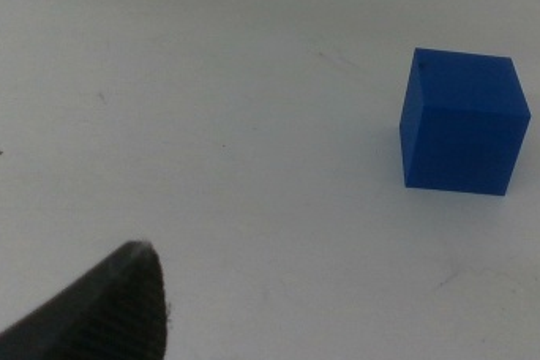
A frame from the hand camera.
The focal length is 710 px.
Does the extended centerline of the gripper come within 2 inches of the blue cube located at (466, 116)? Yes or no?

No

How far forward of the tool tip is the blue cube located at (466, 116), along the tool axis in inches?

Approx. 8.1 inches

